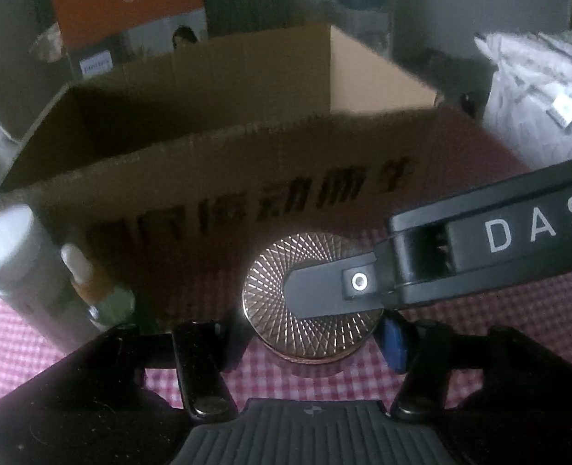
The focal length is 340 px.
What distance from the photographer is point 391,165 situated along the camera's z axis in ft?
0.698

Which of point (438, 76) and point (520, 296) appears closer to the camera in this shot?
point (520, 296)

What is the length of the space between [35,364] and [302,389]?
0.200 metres

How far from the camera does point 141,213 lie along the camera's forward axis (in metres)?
0.190

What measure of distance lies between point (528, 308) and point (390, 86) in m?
0.197

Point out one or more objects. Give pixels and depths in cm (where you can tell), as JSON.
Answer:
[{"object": "tall white bottle", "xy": [14, 262]}, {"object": "open cardboard box", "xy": [221, 178], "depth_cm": 18.9}, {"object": "smaller bottle", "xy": [83, 284], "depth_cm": 14.7}, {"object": "orange carton", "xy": [129, 14], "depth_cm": 72.8}, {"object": "round metal tin", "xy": [267, 284], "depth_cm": 12.7}]

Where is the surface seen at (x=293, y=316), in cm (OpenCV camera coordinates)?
(0.2, 2.9, 11.7)

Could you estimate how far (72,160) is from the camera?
0.286 metres

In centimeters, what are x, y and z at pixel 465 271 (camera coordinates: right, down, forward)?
(3.3, 0.7, 5.8)

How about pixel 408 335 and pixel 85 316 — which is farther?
pixel 85 316

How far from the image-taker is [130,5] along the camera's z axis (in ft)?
2.325

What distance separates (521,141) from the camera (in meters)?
0.555

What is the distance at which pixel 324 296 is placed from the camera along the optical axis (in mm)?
103

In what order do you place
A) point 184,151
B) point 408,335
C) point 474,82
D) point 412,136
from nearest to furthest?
point 408,335, point 184,151, point 412,136, point 474,82

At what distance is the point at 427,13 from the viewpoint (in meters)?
1.522

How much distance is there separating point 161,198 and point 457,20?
7.036 ft

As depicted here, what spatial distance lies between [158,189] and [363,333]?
5.26 inches

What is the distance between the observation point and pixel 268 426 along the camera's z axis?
0.187 feet
